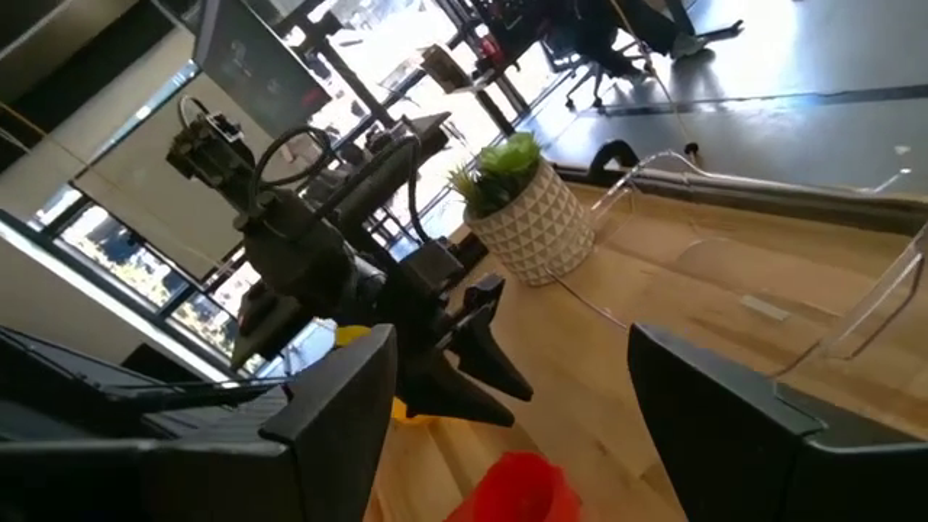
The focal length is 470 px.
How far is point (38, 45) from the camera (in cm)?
252.0
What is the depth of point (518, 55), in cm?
237.8
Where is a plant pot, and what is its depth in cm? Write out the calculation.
Pixel: (537, 234)
Edges: (497, 256), (575, 198)
Size in the image = √((575 − 497)² + (256 − 198)²) = 97 px
Actual size ≈ 12.3 cm
Depth = focal length × actual size ÷ size in the image = 470 × 12.3 ÷ 97 = 59.6 cm
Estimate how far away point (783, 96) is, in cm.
205.6
